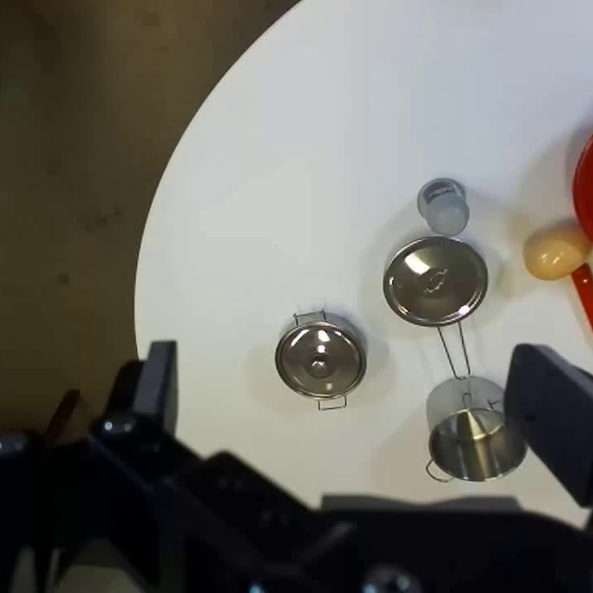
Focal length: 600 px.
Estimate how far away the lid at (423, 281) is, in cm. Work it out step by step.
Physical span: about 9.9 cm
Endpoints: (383, 281), (487, 281)
Span in pixels = 487 - 383 = 104 px
Depth = focal length * physical span / span in pixels = 600 * 9.9 / 104 = 57.1 cm
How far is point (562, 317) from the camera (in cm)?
62.0
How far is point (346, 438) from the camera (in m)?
0.75
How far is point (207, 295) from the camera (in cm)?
70.7
